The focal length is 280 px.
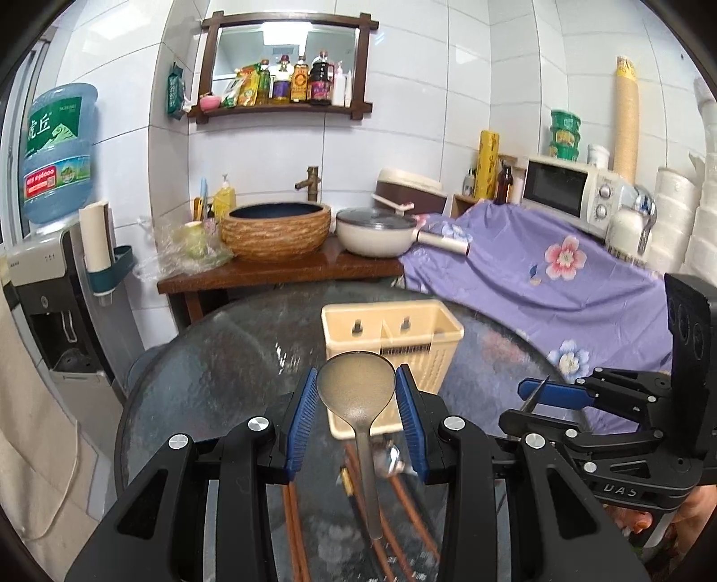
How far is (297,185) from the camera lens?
956 millimetres

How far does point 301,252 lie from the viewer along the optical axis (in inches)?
33.05

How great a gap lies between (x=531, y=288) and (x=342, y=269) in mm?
614

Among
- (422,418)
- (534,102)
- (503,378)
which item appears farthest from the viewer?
(534,102)

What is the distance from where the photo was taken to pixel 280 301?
0.622 meters

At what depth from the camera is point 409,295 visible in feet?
2.276

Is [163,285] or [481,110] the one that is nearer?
[163,285]

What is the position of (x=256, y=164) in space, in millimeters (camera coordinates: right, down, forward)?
(-426, -570, 990)

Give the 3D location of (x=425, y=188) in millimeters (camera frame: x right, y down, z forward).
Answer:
(270, -451, 1011)

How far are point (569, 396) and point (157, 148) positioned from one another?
104.4 centimetres

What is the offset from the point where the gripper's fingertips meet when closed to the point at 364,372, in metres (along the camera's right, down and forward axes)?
(0.004, 0.001, 0.006)

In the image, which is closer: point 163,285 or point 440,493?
point 440,493

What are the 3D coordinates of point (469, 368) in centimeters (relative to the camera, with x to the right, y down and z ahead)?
(19.8, 12.0, 45.0)

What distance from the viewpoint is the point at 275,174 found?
1.037 meters

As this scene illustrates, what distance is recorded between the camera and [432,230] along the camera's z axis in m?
0.909

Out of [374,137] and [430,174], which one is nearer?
[374,137]

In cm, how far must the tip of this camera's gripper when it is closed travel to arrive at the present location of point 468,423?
6.5

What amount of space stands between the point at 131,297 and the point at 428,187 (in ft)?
3.953

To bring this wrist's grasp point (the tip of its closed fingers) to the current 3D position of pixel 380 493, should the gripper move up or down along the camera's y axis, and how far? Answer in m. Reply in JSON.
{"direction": "down", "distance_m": 0.179}

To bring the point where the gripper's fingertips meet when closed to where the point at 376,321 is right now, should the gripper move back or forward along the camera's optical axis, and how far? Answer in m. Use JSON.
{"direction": "forward", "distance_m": 0.190}

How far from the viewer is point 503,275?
2.653 feet

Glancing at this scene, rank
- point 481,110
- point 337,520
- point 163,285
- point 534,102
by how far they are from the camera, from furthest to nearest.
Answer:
point 481,110, point 534,102, point 163,285, point 337,520

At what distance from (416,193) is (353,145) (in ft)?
1.204

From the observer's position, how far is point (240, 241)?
76.4 centimetres

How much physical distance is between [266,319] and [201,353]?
158mm

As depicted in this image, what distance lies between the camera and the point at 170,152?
69.6 cm

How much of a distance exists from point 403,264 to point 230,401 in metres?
0.692
